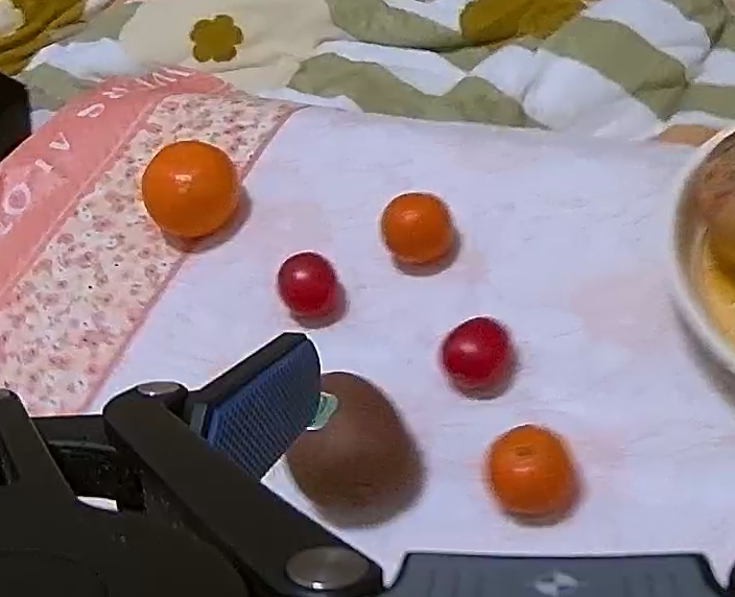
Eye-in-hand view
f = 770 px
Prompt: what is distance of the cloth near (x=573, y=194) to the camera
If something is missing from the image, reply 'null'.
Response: Close to 0.412 metres.

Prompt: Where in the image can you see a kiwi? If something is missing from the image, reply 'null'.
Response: (x=354, y=450)

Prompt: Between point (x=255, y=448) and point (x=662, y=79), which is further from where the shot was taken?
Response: Point (x=662, y=79) is further.

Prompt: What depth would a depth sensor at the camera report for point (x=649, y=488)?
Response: Roughly 0.303 metres.

